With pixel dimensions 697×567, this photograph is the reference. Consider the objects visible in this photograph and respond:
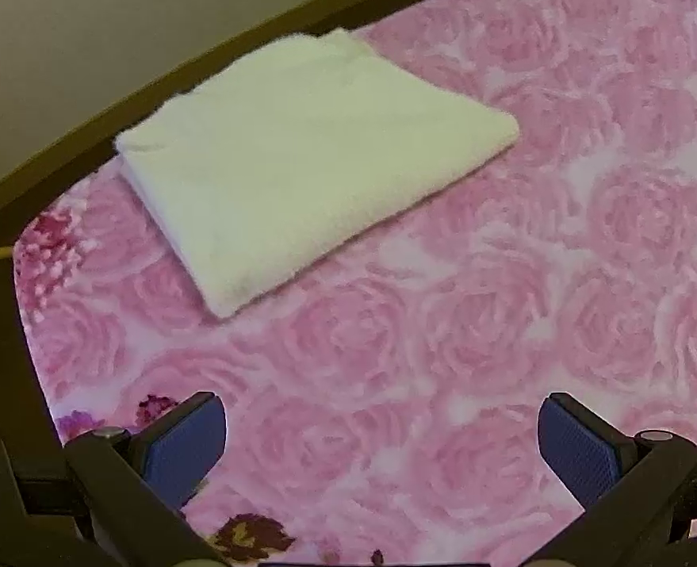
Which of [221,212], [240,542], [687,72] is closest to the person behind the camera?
[240,542]

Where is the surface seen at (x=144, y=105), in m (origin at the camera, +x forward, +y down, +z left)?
(1.484, -0.477, 0.553)

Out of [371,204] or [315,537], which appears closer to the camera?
[315,537]

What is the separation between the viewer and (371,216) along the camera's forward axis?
0.506m

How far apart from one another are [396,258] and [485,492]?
21.2 centimetres

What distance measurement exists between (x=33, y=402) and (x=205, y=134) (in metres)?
0.879

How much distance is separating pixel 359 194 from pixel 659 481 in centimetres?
43.7

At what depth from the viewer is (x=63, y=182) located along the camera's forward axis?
142.3 centimetres

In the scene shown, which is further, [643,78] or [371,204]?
[643,78]

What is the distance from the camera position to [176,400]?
46.4 centimetres

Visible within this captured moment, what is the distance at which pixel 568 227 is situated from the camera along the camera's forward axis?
51.7 centimetres

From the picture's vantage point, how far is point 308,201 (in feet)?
1.613

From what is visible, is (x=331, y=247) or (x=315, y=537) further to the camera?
(x=331, y=247)

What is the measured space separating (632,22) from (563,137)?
23.7 cm

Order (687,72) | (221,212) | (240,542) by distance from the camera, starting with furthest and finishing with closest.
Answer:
(687,72) → (221,212) → (240,542)

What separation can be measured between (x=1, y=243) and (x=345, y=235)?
1.257m

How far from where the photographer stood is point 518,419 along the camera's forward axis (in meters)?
0.438

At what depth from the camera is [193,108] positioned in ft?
1.767

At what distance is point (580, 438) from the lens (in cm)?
10.8

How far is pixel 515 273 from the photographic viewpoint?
49.8 centimetres

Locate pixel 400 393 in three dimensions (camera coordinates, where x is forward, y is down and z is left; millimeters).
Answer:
(454, 85, -40)

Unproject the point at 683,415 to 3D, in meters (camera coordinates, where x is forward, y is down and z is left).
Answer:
(0.421, 0.110, -0.272)

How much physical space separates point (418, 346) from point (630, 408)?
0.596 ft
